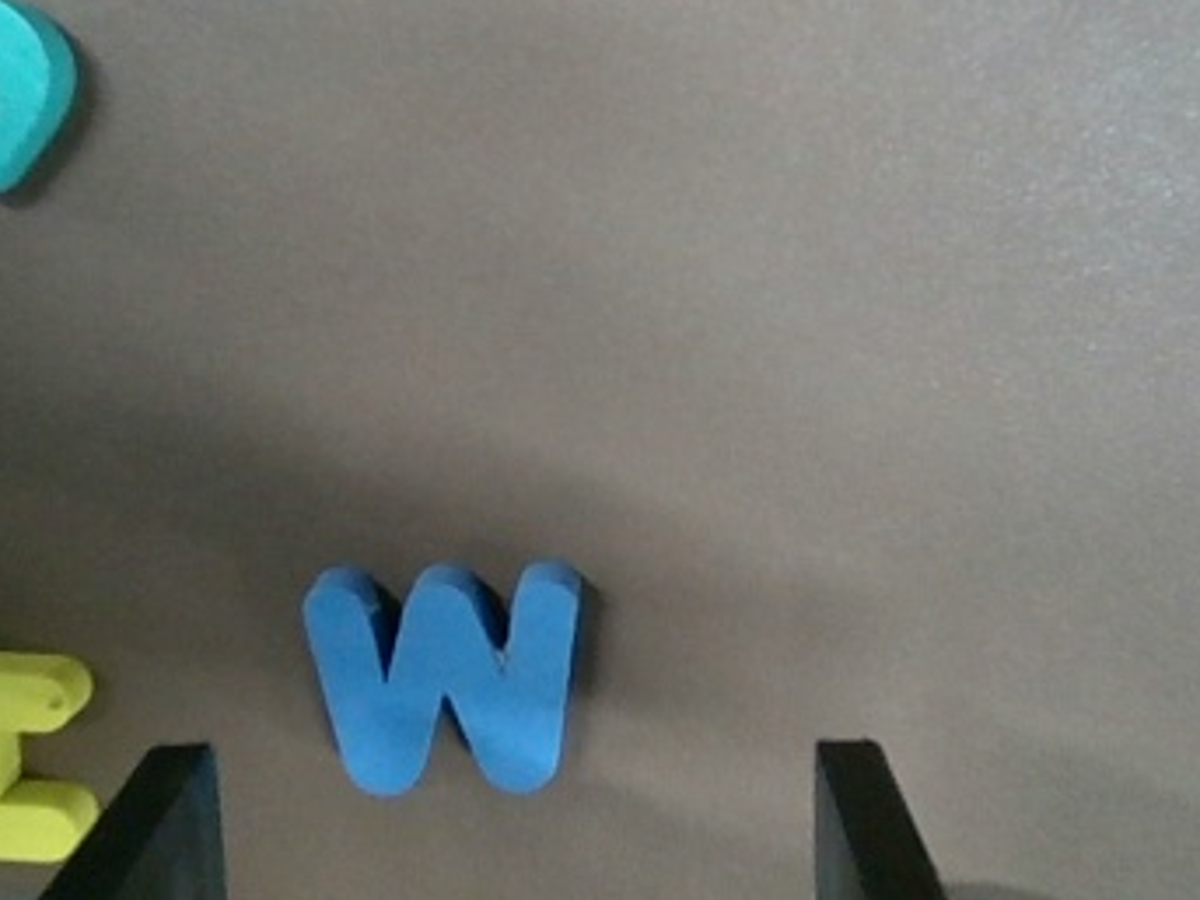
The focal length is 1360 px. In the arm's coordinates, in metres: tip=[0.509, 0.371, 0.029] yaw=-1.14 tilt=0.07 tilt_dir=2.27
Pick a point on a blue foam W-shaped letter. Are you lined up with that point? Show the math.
Blue foam W-shaped letter: pixel (393, 674)
Going straight down, the gripper lands at: (540, 696)
Gap right in the image ≈ -0.021 m
Gap up in the image ≈ 0.003 m
Image right, in the arm's axes = (cos(yaw), sin(yaw)) = (cos(-1.14), sin(-1.14)) = (0.418, -0.909)
Image up, in the arm's axes = (-sin(yaw), cos(yaw)) = (0.909, 0.418)
Move = gap right × image right + gap up × image up = -0.021 × (0.418, -0.909) + 0.003 × (0.909, 0.418) = (-0.006, 0.020) m
Goal = tip + move = (0.509, 0.371) + (-0.006, 0.020) = (0.503, 0.391) m
Length of the move = √((-0.006)² + 0.020²) = 0.021 m
Lined up (within 0.02 m)? 0.021 ≥ 0.02, so no
